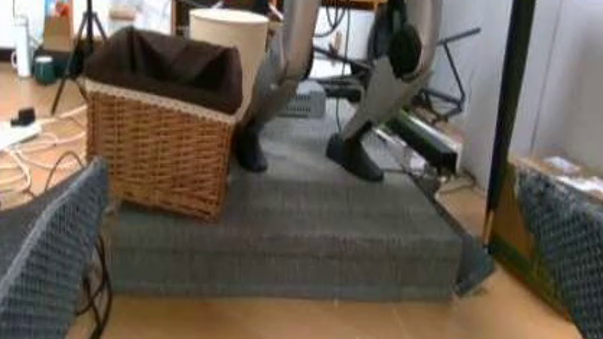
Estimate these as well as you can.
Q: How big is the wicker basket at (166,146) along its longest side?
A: 29.2 cm
